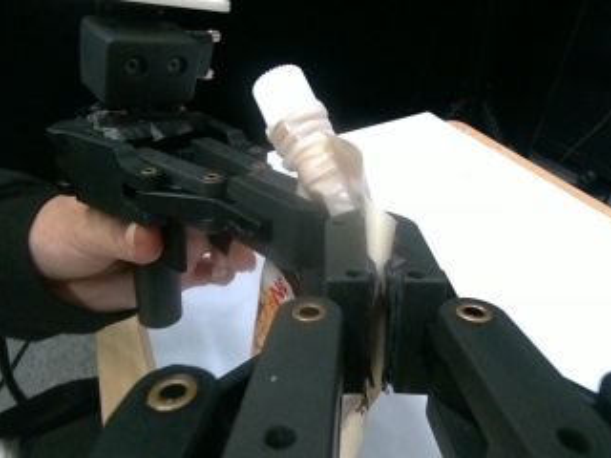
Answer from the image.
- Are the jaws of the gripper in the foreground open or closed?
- The jaws are closed on a thin, pale piece of material.
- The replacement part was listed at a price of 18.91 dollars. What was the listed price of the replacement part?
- The replacement part was listed at 18.91 dollars.
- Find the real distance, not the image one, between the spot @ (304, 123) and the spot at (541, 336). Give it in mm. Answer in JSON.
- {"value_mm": 321}
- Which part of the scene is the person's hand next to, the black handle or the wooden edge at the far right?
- The black handle
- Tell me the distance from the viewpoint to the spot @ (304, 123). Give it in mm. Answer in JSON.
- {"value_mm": 126}
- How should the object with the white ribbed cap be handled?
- It should be held steadily and kept upright, without being squeezed too hard.
